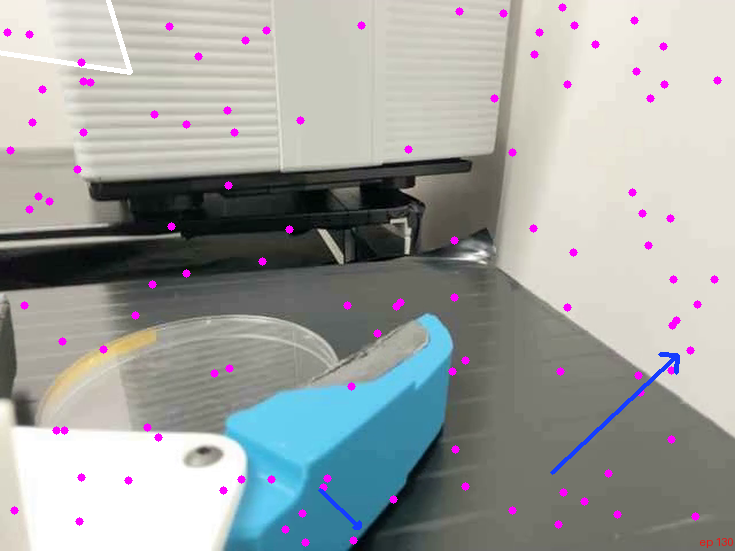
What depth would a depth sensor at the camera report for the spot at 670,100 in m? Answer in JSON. {"value_m": 0.340}
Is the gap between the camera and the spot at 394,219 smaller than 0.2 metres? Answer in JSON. {"value": false}
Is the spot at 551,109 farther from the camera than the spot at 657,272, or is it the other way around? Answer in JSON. {"value": "spot at 551,109"}
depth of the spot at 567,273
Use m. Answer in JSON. {"value_m": 0.455}
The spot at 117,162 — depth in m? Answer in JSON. {"value_m": 0.338}
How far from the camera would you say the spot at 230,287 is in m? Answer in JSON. {"value_m": 0.281}
